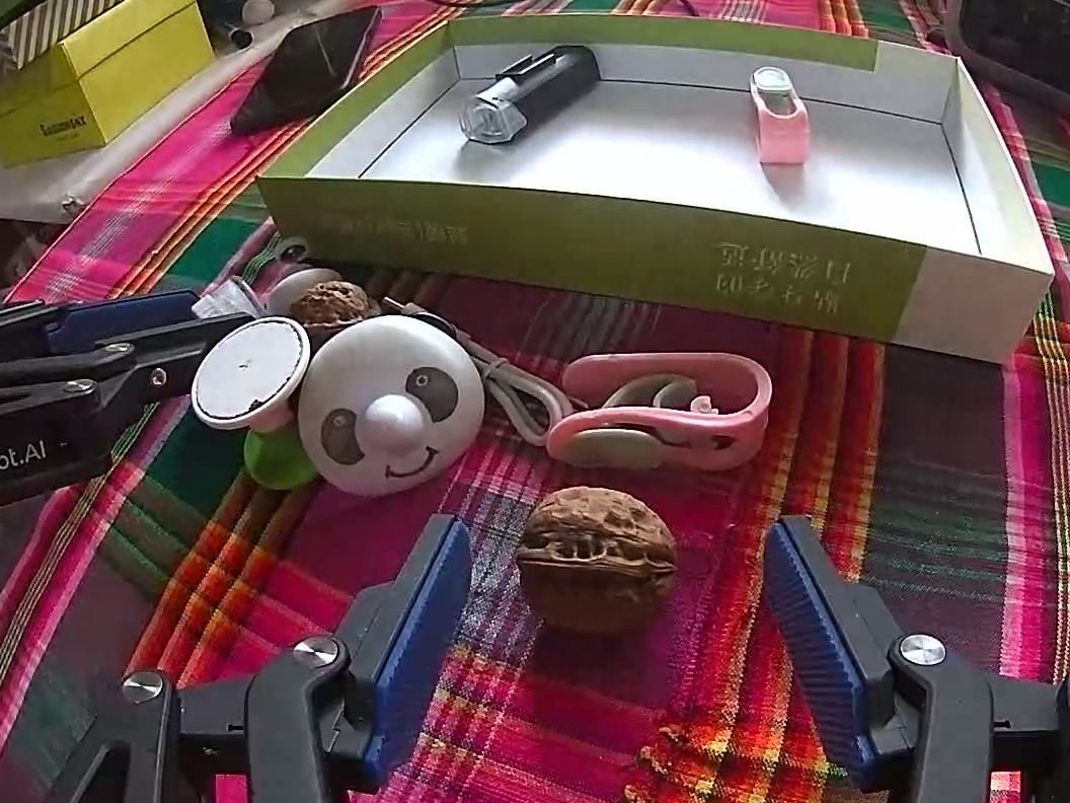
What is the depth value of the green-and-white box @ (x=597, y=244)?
0.166 m
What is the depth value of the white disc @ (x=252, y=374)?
0.129 m
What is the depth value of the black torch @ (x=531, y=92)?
0.235 m
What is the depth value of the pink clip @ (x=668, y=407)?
0.141 m
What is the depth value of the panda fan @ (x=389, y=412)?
0.132 m
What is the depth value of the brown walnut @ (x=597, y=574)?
0.108 m
